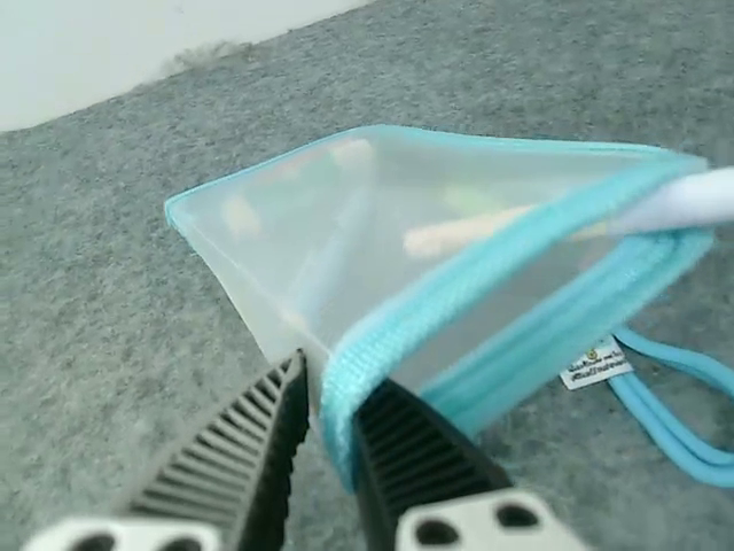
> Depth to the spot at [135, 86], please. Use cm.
about 35.2cm
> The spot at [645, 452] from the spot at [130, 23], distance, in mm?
about 367mm
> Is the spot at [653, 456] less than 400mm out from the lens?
yes
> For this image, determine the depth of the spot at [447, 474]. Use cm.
about 8.4cm
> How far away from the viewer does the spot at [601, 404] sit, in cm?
about 17.8cm
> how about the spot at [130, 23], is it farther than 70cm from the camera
no
